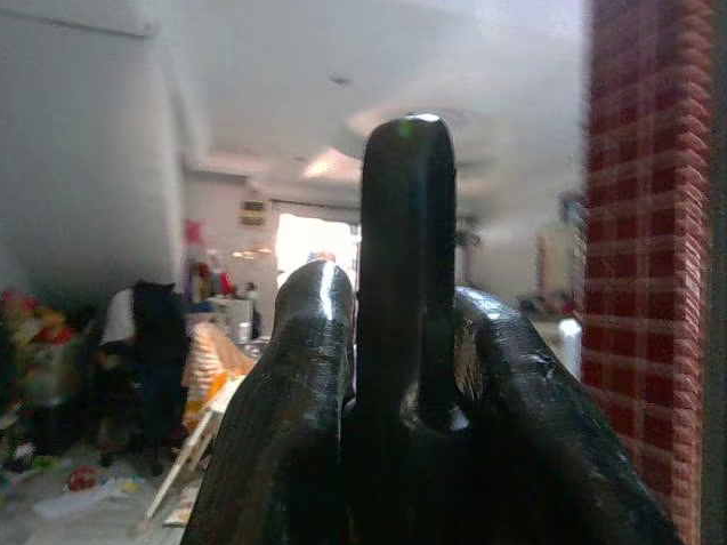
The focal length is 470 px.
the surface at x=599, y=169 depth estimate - 62 centimeters
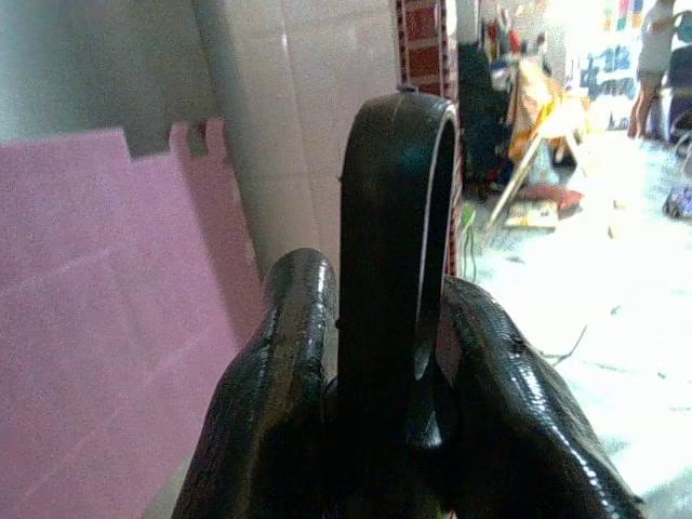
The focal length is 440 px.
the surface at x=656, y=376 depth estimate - 126 centimeters
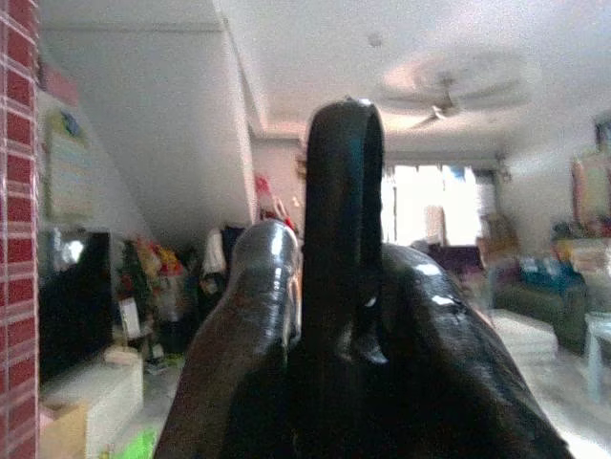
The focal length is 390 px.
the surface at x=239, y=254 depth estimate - 9 centimeters
